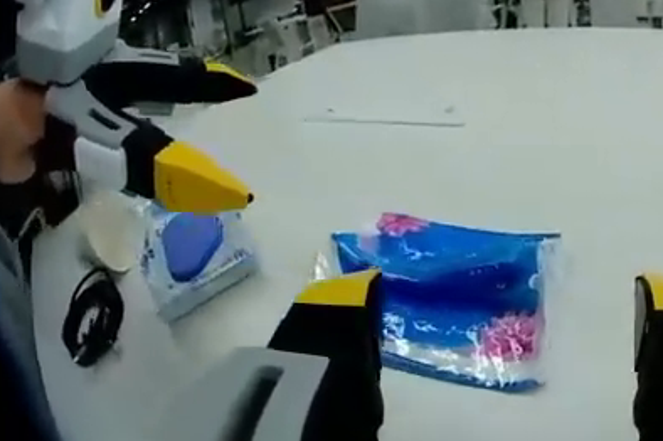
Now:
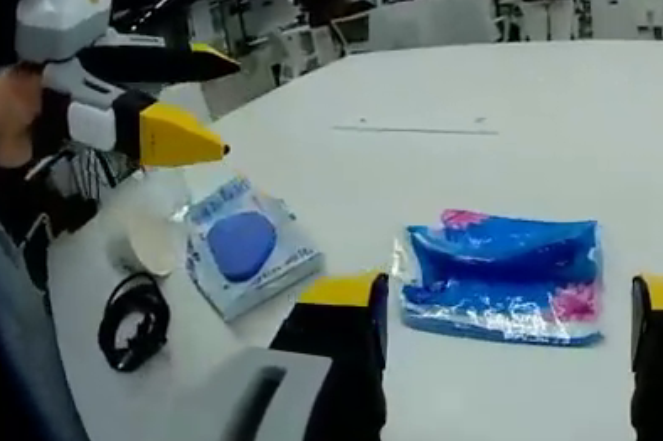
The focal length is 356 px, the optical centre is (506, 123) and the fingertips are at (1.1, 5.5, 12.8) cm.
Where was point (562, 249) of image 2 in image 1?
[498, 273]
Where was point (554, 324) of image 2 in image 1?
[486, 361]
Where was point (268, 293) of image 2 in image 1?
[206, 295]
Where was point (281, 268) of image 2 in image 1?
[218, 269]
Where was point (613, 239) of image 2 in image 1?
[575, 254]
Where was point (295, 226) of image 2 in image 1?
[240, 225]
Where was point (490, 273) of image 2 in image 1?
[417, 294]
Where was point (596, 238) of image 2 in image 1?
[539, 262]
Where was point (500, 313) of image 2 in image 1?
[426, 343]
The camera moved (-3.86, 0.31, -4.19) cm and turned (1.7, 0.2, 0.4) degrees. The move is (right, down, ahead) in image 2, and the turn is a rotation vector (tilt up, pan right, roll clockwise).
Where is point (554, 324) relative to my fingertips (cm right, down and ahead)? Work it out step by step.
Match in image 1: (486, 361)
Lens distortion: too large to triangulate
Depth by eye ~ 18.5 cm
Right of the camera ~ 2.8 cm
Down from the camera ~ 11.9 cm
Offset = (right, down, depth) - fingertips = (2.8, 11.9, 18.5) - (1.1, 5.5, 12.8) = (1.7, 6.4, 5.7) cm
If I closed now, would that point be between the fingertips? no
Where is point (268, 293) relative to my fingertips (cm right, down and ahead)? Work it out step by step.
Match in image 1: (206, 295)
Lens distortion: too large to triangulate
Depth by eye ~ 20.2 cm
Right of the camera ~ -18.1 cm
Down from the camera ~ 13.0 cm
Offset = (right, down, depth) - fingertips = (-18.1, 13.0, 20.2) - (1.1, 5.5, 12.8) = (-19.2, 7.5, 7.4) cm
If I closed now, would that point be between the fingertips? no
